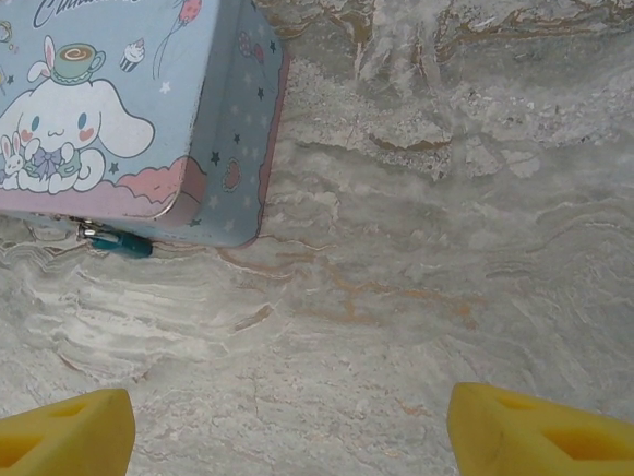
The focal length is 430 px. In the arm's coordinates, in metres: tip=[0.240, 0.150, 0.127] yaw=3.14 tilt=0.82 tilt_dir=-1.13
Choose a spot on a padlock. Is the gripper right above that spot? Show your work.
Padlock: pixel (122, 242)
Where the gripper would land: (396, 382)
Offset right in the image ~ -0.144 m
Offset up in the image ~ 0.077 m
Image right, in the arm's axes = (cos(yaw), sin(yaw)) = (cos(3.14), sin(3.14)) = (-1.000, 0.002)
Image up, in the arm's axes = (-sin(yaw), cos(yaw)) = (-0.002, -1.000)
Move = offset right * image right + offset up * image up = -0.144 * (-1.000, 0.002) + 0.077 * (-0.002, -1.000) = (0.144, -0.077) m
New position = tip + move = (0.240, 0.150) + (0.144, -0.077) = (0.384, 0.073) m
Distance to move = sqrt(0.144**2 + (-0.077)**2) = 0.163 m
Lined up (within 0.02 m)? 0.163 >= 0.02, so no
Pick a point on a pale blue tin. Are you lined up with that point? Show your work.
Pale blue tin: pixel (100, 105)
Where the gripper would land: (396, 382)
Offset right in the image ~ -0.111 m
Offset up in the image ~ 0.127 m
Image right, in the arm's axes = (cos(yaw), sin(yaw)) = (cos(3.14), sin(3.14)) = (-1.000, 0.002)
Image up, in the arm's axes = (-sin(yaw), cos(yaw)) = (-0.002, -1.000)
Move = offset right * image right + offset up * image up = -0.111 * (-1.000, 0.002) + 0.127 * (-0.002, -1.000) = (0.111, -0.127) m
New position = tip + move = (0.240, 0.150) + (0.111, -0.127) = (0.351, 0.023) m
Distance to move = sqrt(0.111**2 + (-0.127)**2) = 0.169 m
Lined up (within 0.02 m)? 0.169 >= 0.02, so no
